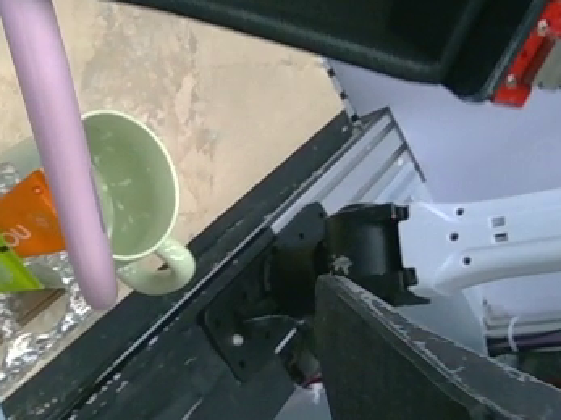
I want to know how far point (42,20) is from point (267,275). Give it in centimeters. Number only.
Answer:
51.8
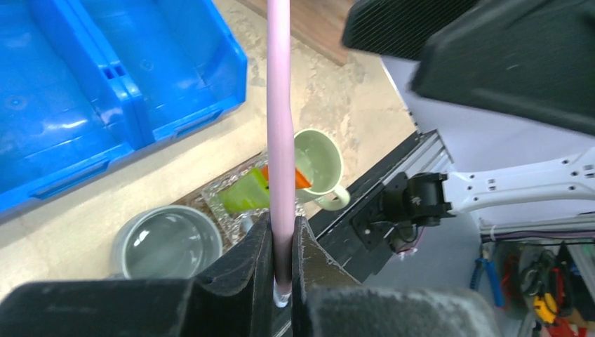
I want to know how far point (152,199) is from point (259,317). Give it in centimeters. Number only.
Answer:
37.7
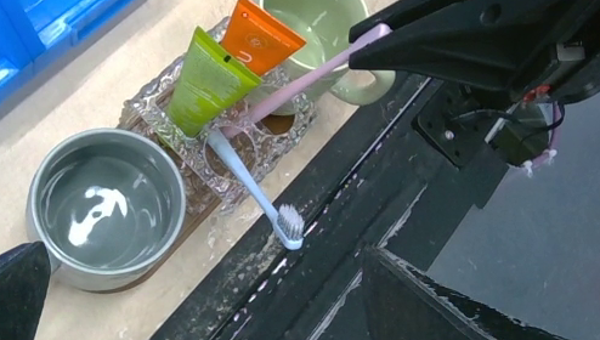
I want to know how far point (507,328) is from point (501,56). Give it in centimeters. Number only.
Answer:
19.2
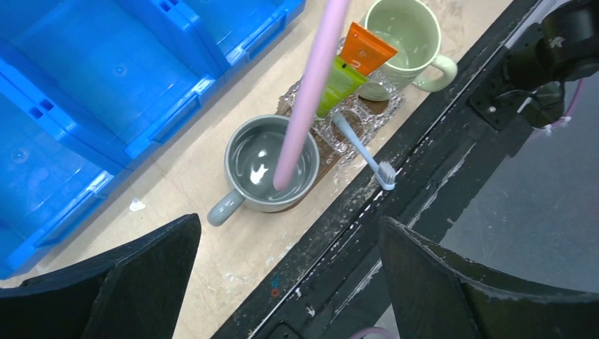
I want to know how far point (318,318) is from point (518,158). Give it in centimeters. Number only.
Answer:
38.3
